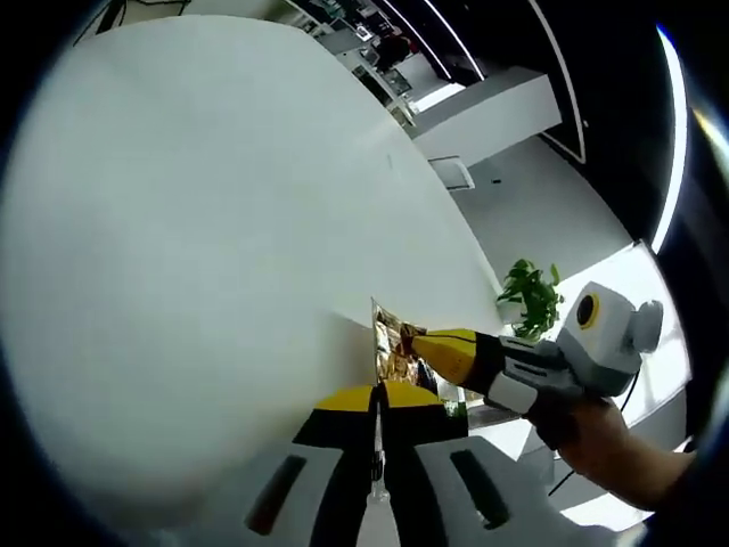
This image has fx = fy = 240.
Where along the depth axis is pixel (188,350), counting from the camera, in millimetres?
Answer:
75 mm
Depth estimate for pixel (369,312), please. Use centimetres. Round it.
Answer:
19 cm
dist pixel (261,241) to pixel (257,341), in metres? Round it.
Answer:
0.06 m
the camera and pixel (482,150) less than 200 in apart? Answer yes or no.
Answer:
yes
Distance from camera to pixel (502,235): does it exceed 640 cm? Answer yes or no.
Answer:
no
